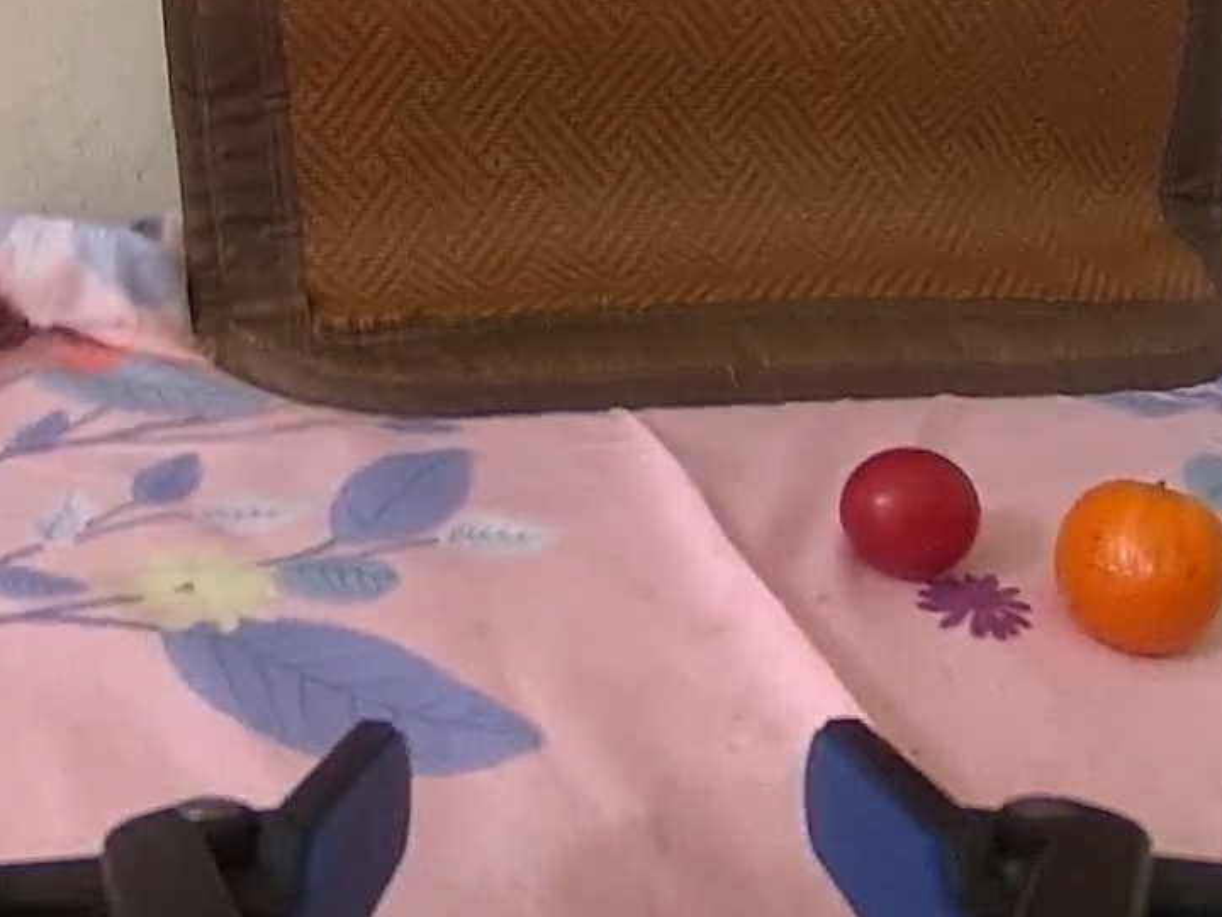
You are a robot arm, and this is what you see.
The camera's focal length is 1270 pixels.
Scanning the photo from the right edge inward, does the small orange at pixel (1143,568) show up earlier than the red tomato at pixel (912,511)?
yes

A crop window starts centred on the image; to move it farther from the red tomato at pixel (912,511), should it slide left or right?
left

Once the photo is flipped top to bottom, which side of the frame holds the small orange at pixel (1143,568), right or left?
right

